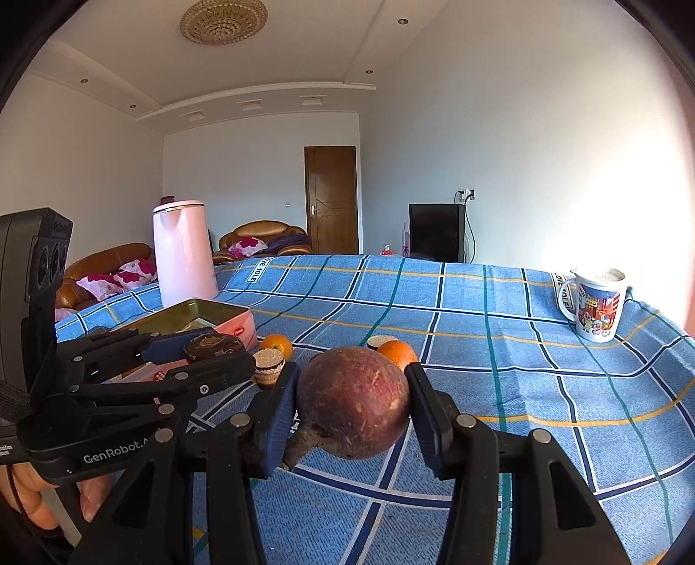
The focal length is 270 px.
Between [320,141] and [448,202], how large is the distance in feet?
10.141

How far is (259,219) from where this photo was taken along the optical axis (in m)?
4.087

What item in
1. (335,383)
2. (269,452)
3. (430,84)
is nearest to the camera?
(269,452)

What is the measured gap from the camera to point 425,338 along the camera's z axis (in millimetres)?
326

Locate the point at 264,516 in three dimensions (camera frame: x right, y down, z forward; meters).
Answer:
(-0.051, 0.128, 0.113)

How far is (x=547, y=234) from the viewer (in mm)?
1025

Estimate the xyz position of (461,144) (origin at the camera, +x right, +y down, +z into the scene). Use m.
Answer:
(0.791, -1.115, 1.563)

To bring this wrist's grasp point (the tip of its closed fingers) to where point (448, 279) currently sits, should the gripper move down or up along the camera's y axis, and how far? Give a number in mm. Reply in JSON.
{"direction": "up", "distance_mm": 71}

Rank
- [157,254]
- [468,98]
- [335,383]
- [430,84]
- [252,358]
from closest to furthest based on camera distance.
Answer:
[335,383], [252,358], [157,254], [468,98], [430,84]

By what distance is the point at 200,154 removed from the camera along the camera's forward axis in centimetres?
349.3

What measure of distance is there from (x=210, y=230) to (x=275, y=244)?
1393mm

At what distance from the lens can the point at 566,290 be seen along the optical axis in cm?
35.7

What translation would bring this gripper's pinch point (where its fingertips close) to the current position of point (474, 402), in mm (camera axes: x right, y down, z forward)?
(106, 52, 73)

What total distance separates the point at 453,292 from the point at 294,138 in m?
4.464

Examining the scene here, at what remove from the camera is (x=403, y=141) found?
97.41 inches

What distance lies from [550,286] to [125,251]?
12.075 feet

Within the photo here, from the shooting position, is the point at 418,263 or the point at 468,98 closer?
the point at 418,263

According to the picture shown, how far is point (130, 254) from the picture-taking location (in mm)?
2394

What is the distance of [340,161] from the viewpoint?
416.4cm

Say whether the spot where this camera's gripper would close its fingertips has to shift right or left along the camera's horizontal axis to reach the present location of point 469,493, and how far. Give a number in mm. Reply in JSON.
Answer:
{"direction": "right", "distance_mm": 27}

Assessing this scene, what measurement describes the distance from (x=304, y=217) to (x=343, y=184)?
2.952 ft

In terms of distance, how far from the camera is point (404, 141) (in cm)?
245.5

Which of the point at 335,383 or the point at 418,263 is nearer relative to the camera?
the point at 335,383

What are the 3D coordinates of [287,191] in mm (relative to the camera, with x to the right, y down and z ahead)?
(-1043, -1781, 4087)

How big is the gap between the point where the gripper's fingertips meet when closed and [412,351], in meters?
0.111

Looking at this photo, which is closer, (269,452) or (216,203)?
(269,452)

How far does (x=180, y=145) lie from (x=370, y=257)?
4837 millimetres
